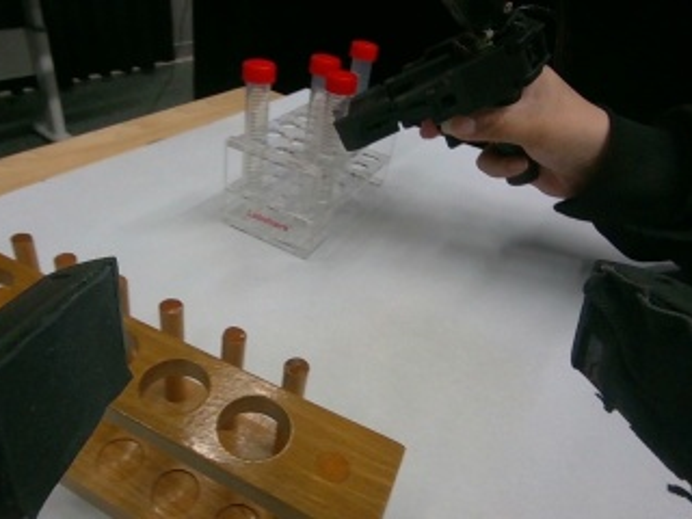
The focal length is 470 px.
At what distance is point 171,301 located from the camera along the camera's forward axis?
7.68 inches

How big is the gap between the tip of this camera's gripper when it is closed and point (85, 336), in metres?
0.059

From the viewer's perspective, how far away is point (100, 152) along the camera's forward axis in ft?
1.556

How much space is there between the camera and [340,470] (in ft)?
0.453

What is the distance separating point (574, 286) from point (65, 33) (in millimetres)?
2347

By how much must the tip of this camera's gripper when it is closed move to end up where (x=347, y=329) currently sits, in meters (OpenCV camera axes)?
(0.001, 0.038, 0.193)

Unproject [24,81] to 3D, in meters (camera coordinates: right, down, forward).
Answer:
(-1.381, -0.770, 1.897)

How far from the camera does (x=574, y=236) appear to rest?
1.487 ft

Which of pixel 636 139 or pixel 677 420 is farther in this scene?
pixel 636 139

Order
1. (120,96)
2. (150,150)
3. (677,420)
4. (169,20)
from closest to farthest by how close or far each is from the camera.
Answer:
(677,420) → (150,150) → (120,96) → (169,20)

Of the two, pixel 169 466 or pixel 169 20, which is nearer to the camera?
pixel 169 466

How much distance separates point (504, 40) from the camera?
0.284 meters

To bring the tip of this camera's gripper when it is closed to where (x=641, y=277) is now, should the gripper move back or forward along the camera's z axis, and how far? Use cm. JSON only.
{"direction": "back", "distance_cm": 3.2}

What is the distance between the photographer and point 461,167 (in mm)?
539

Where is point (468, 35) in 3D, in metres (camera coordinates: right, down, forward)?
(0.079, -0.147, 0.315)

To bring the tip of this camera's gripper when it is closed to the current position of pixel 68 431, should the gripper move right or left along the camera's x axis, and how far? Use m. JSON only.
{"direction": "left", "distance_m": 0.042}

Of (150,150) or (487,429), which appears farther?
(150,150)

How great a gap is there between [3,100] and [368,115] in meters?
2.192

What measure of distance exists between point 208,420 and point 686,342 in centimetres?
12.1

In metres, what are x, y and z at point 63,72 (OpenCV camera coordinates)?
(-1.286, -0.854, 2.027)

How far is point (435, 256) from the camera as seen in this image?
39.1 centimetres

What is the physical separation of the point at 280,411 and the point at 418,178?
1.271ft

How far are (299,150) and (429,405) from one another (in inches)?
7.85

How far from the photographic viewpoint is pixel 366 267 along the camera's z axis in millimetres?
364

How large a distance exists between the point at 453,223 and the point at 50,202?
13.50 inches

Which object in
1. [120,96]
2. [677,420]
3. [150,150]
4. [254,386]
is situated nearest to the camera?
[677,420]

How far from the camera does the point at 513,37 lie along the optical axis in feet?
0.927
